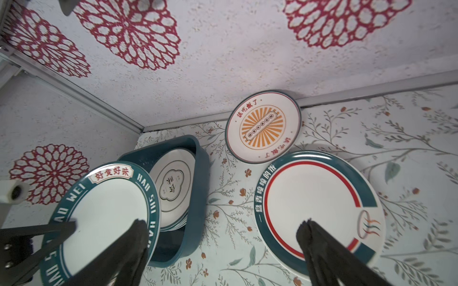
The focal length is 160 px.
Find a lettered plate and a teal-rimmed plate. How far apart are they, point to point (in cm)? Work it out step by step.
Lettered plate: at (263, 127), depth ≈ 37.3 cm
Teal-rimmed plate: at (309, 186), depth ≈ 27.8 cm
Offset across the image ≈ 11.8 cm
Depth offset = 37.3 − 27.8 = 9.5 cm
Distance = √(offset across the image² + depth offset²) = √(11.8² + 9.5²) = 15.1 cm
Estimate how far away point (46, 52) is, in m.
0.418
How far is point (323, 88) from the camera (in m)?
0.353
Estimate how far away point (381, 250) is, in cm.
19.7
